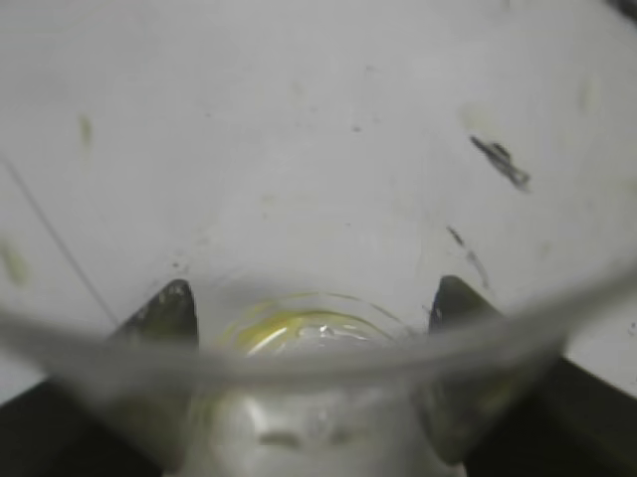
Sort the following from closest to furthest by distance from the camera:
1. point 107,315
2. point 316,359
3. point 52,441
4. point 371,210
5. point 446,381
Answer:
point 52,441
point 446,381
point 316,359
point 107,315
point 371,210

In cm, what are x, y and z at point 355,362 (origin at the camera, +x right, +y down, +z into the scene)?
(0.9, 3.8, 13.2)

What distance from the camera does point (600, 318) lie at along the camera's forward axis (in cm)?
13.7

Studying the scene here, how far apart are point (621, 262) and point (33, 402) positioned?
159mm

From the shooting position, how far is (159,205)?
18.7 cm

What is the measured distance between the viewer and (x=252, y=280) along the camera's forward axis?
16.3cm

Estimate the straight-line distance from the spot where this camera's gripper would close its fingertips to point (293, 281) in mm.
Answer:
42

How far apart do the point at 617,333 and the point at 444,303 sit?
0.190 ft

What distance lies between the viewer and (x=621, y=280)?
0.15 meters

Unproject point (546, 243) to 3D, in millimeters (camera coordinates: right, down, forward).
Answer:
(73, 8, 158)

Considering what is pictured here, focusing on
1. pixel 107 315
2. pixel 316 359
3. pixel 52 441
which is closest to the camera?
pixel 52 441

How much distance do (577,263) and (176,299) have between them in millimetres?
121

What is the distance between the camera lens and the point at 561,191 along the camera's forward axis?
6.75 inches

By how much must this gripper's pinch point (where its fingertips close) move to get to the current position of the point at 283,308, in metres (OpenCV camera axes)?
(-0.011, 0.002, 0.033)

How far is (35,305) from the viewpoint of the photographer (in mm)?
161

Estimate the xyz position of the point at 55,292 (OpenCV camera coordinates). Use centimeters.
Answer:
(-8.8, 2.4, 16.4)

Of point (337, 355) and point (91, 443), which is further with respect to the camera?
point (337, 355)

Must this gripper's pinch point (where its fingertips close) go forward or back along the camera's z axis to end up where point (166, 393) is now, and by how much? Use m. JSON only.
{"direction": "back", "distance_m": 0.023}

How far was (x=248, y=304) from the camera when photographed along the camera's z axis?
15.6 cm

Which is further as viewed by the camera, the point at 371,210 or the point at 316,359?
the point at 371,210

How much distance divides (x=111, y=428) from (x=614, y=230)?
158mm

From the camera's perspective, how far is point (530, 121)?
0.614 feet

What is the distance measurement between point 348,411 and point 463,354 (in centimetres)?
3.7

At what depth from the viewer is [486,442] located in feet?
0.30

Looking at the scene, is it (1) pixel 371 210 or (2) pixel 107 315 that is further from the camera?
(1) pixel 371 210

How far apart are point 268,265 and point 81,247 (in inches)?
2.71

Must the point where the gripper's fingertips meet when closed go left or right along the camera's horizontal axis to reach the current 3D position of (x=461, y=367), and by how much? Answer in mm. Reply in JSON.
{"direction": "right", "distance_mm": 31}
